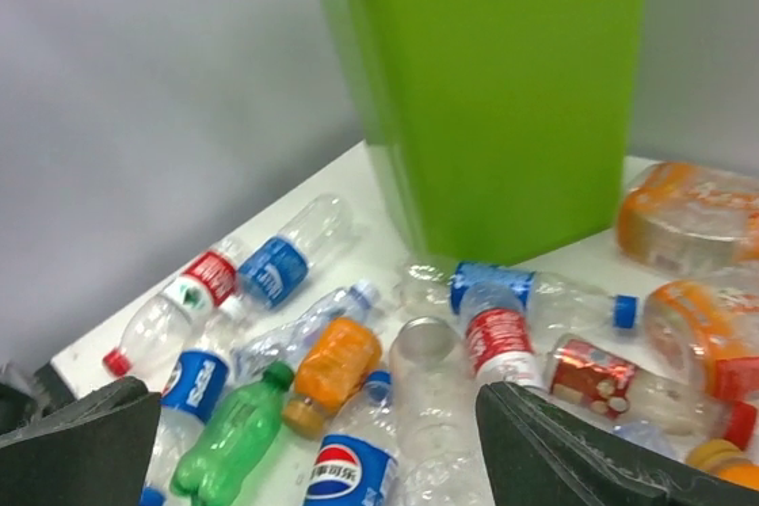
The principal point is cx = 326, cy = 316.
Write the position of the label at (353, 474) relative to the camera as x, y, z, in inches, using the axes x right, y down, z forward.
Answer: (0.8, 4.9, 18.2)
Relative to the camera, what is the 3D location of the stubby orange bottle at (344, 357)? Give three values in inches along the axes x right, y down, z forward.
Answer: (0.7, 1.5, 22.1)
